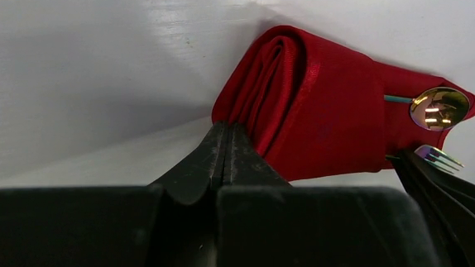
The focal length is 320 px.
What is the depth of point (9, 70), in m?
0.102
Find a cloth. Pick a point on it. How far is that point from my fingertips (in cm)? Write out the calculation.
Where the fingertips would meet: at (229, 126), depth ≈ 14.9 cm
Cloth: at (304, 94), depth ≈ 14.6 cm
Ahead = object depth − fingertip depth = 14.6 − 14.9 = -0.3 cm
Right of the fingertips ≈ 3.4 cm
Down from the fingertips ≈ -1.5 cm
Distance = √(ahead² + right² + down²) = √((-0.3)² + 3.4² + (-1.5)²) = 3.7 cm
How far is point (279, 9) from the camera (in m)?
0.144
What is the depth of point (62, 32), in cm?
10.4
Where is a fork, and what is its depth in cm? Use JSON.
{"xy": [432, 154], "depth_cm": 27.0}
